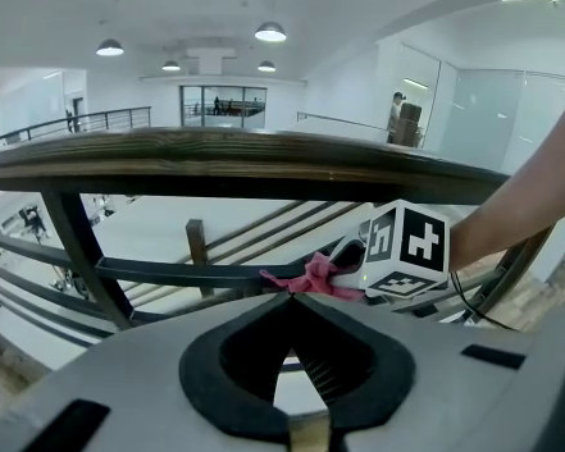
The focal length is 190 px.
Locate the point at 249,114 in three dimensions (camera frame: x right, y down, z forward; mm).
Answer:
(-1403, -4501, 7065)

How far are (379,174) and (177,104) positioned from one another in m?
8.85

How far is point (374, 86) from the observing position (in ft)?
7.41

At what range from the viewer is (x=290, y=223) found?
6.991 feet

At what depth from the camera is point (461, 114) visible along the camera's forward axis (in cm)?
228.6

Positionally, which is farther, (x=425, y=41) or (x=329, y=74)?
(x=329, y=74)

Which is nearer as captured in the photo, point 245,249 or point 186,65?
point 245,249

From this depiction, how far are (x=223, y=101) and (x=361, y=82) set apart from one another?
20.204 ft

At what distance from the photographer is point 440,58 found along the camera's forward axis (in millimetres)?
1942

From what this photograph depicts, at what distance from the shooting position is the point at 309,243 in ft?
7.56

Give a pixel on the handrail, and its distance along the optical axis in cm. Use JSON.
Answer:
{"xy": [213, 146], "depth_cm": 19.4}

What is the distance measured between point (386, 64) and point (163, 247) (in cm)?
401.1

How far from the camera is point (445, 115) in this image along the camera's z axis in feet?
8.31

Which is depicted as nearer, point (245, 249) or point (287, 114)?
point (245, 249)

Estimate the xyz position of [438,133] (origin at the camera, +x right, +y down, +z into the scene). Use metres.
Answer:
(2.913, -1.640, 2.731)

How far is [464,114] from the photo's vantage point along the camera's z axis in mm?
2231

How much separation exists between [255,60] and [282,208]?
6.26m

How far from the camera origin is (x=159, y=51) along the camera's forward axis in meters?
4.54
